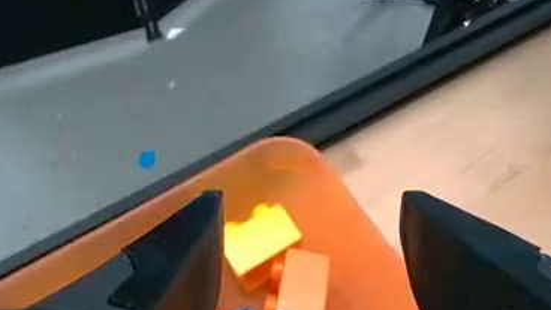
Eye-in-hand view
Question: How far do the arm's fingertips sit from the orange tray near (x=292, y=168)? Answer in a sentence.
Answer: The orange tray near (x=292, y=168) is located 3.5 inches from the end effector's fingertips.

